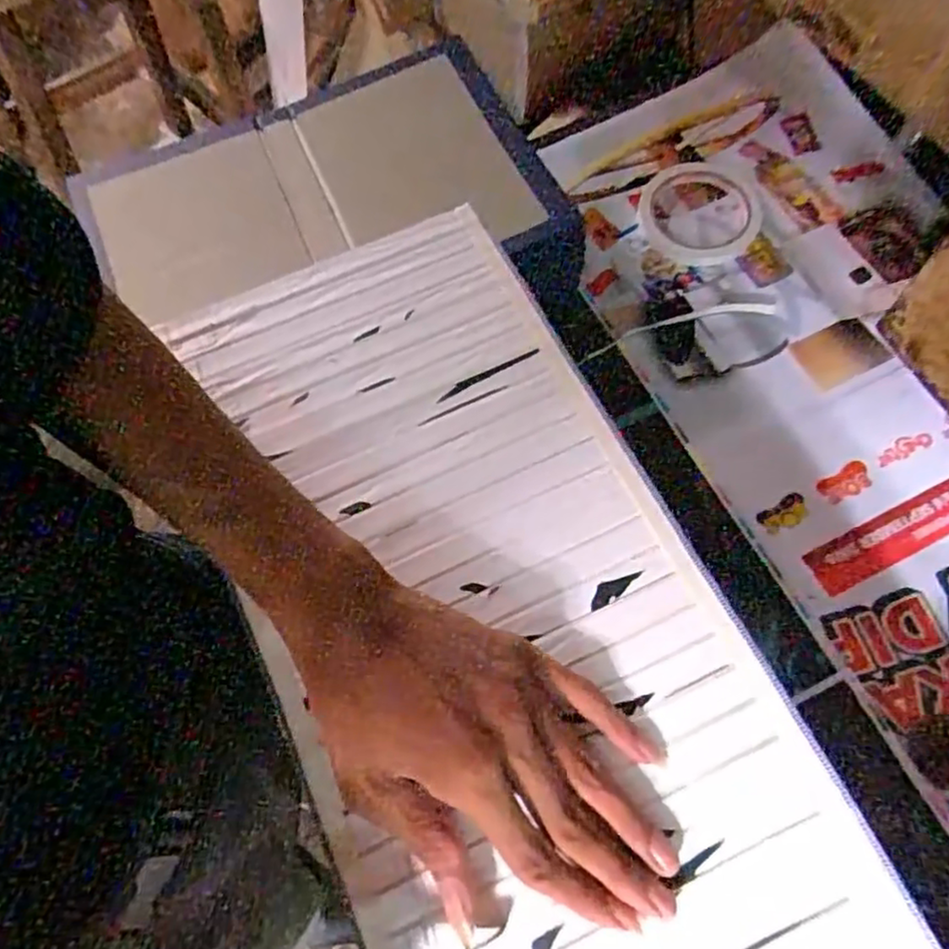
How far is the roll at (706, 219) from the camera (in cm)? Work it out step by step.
Opposite edges: (637, 215), (762, 216)
True size ≈ 10.1 cm
Size in pixels = √((762 − 637)² + (216 − 215)²) = 125 px
Focal length ≈ 680 px
Depth = focal length × true size / size in pixels = 680 × 10.1 / 125 = 54.9 cm
